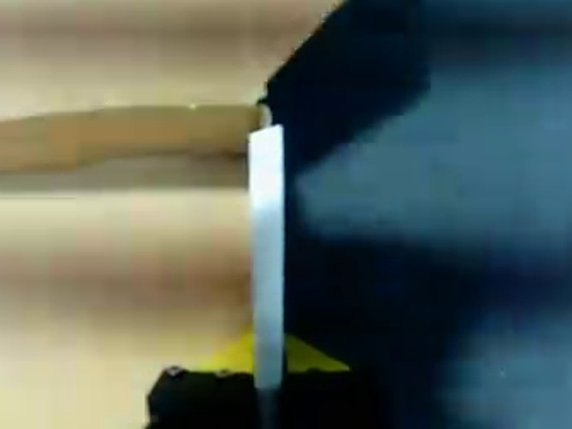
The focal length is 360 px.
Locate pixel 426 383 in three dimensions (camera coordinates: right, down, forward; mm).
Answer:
(52, 62, 113)

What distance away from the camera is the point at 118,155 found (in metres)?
0.098

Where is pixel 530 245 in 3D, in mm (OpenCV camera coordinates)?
(91, 13, 110)

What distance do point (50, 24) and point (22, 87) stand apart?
0.024m

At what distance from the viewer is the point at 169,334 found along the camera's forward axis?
0.337 feet

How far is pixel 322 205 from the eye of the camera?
0.104 m

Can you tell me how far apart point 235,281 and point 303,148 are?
0.142 feet

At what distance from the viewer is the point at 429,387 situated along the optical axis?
113 mm

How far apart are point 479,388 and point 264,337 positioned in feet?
0.321

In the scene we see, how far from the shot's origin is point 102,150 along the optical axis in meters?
0.097

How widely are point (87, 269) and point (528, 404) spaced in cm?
19.0

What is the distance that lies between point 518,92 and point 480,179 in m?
0.037

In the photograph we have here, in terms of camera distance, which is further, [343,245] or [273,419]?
[343,245]

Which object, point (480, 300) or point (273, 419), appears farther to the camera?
point (480, 300)

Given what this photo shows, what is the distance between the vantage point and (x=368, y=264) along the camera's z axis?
10.6 cm

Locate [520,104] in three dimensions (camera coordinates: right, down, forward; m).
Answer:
(0.085, -0.038, 0.104)

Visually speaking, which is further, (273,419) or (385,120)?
(385,120)

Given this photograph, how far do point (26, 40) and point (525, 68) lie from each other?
0.601 ft

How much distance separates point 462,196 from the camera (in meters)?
0.106

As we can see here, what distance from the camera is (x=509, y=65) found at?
102mm

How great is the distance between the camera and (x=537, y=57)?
0.338ft
